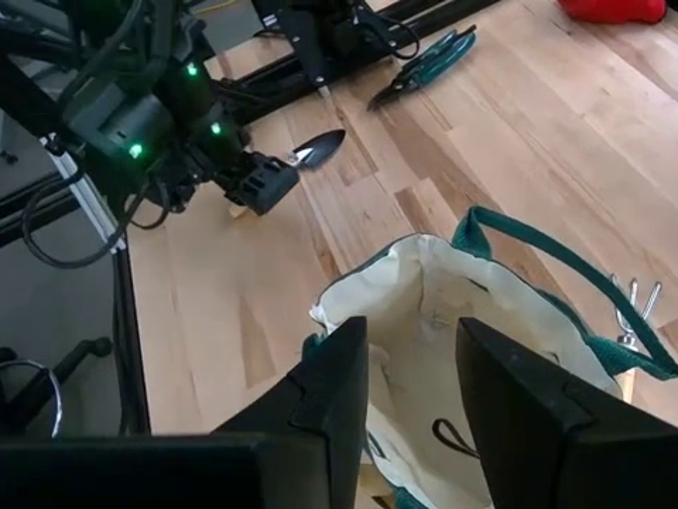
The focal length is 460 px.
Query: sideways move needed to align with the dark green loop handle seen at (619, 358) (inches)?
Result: 4.7 in right, more or less.
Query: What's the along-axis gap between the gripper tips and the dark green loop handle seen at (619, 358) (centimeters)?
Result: Approximately 11.1 cm.
